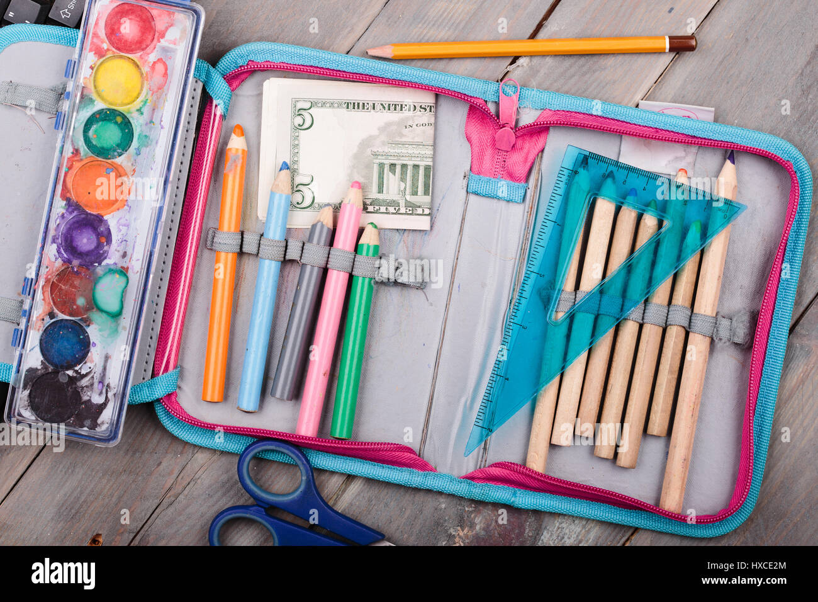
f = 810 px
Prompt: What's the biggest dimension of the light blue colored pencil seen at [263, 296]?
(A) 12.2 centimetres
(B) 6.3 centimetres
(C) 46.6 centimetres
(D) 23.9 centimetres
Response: (A)

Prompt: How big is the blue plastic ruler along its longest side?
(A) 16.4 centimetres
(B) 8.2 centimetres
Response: (A)

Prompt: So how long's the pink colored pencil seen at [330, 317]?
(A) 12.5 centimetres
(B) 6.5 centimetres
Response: (A)

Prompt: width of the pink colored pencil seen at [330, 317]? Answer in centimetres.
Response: 1.0 centimetres

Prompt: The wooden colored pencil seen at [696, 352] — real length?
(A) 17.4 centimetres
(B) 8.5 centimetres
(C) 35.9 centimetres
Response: (A)

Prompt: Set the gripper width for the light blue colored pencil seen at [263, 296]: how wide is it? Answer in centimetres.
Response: 1.0 centimetres

